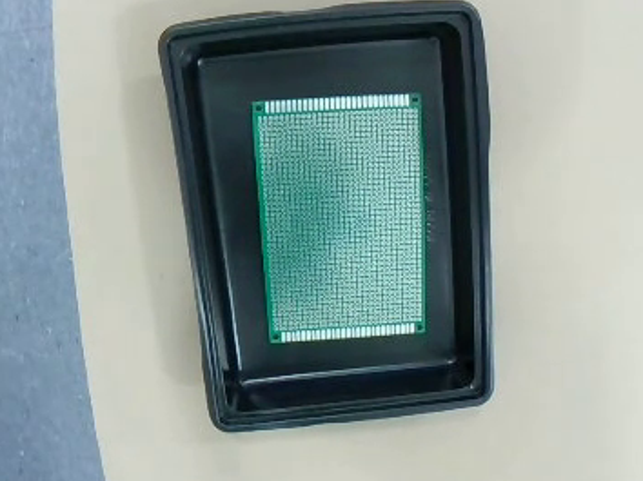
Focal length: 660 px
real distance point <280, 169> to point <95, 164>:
0.09m
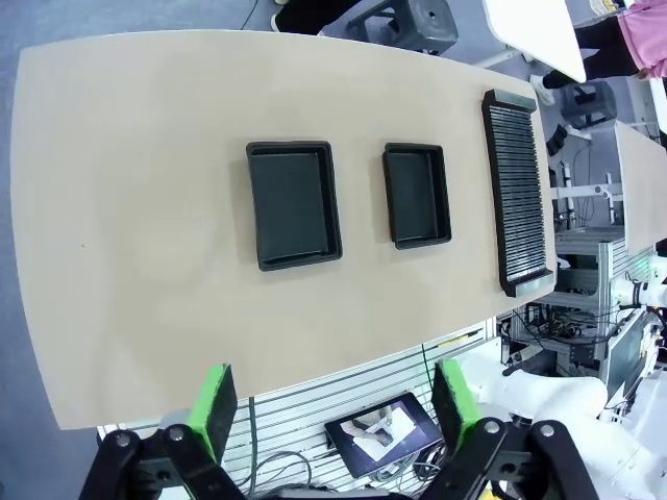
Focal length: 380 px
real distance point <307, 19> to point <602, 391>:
1.56m
